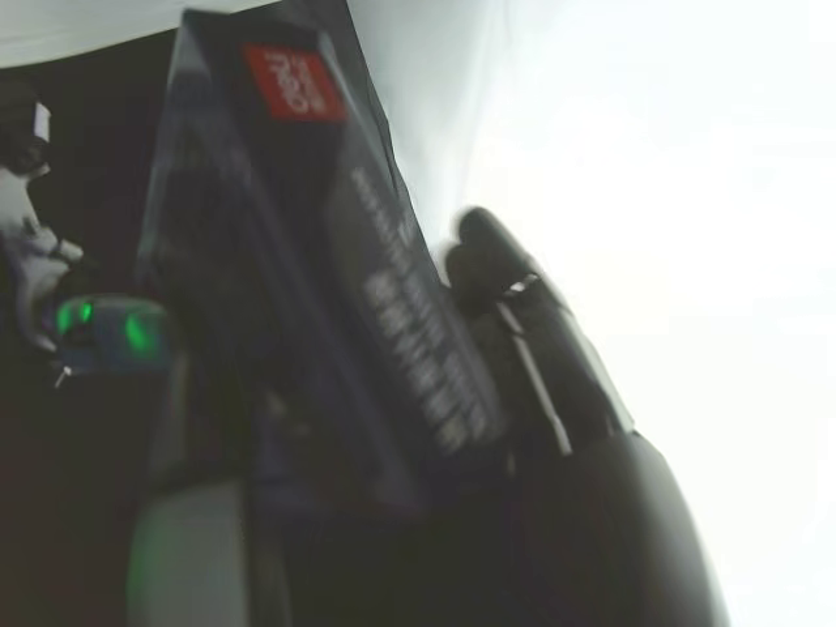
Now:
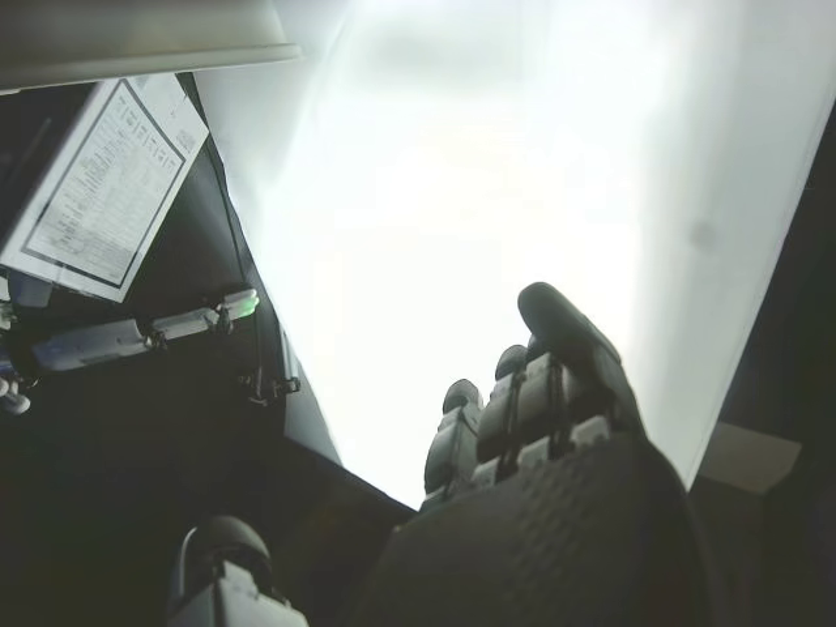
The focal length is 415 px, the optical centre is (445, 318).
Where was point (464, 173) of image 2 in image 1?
[811, 73]
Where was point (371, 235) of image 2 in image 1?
[589, 208]
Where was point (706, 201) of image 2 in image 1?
out of view
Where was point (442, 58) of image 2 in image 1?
out of view
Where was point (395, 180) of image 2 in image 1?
[643, 112]
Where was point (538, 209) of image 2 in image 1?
out of view
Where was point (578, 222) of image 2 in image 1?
out of view
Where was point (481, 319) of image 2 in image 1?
[794, 352]
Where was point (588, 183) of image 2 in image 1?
out of view
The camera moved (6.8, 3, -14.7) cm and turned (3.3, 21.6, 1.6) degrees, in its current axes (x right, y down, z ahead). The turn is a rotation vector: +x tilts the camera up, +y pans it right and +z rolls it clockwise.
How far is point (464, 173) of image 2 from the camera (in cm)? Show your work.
Match in image 1: (811, 73)
Lens distortion: too large to triangulate
Depth by eye: about 38.0 cm
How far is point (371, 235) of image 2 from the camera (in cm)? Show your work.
Match in image 1: (589, 208)
Lens distortion: small
Corrected for the turn = (589, 208) rotated by (-3.3, -21.6, -1.6) degrees = (424, 237)
Disparity in x = 424 - 371 = 53 px
Pixels from centre = 424 - 445 = -21 px
Depth = (focal length * move right - pixels from centre * move ahead) / disparity = (415 * 6.8 - (-21) * (-14.7)) / 53 = (2822 - 308.7) / 53 = 2513.3 / 53 = 47.4 cm
